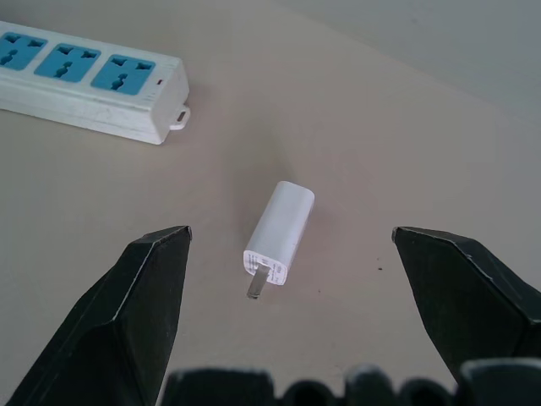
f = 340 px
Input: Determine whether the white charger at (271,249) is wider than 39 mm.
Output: Nope.
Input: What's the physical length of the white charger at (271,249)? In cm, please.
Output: Approx. 6.9 cm.
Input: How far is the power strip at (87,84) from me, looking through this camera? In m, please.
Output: Approx. 0.215 m.
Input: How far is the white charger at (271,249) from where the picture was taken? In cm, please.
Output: Approx. 17.5 cm.
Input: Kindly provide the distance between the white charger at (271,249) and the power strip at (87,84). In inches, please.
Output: Approx. 6.4 in.
